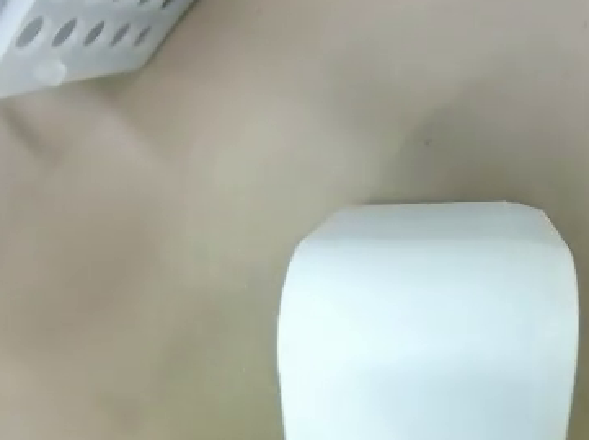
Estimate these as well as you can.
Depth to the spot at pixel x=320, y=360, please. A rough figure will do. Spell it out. nine centimetres
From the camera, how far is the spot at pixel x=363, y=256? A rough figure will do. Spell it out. nine centimetres
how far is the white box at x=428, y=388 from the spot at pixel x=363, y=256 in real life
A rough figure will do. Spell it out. two centimetres
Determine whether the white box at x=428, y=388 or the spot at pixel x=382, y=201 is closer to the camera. the white box at x=428, y=388
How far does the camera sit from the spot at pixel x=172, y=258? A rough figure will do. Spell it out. seventeen centimetres
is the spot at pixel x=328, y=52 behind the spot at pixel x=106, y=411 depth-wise no
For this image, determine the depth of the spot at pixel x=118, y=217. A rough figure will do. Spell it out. eighteen centimetres
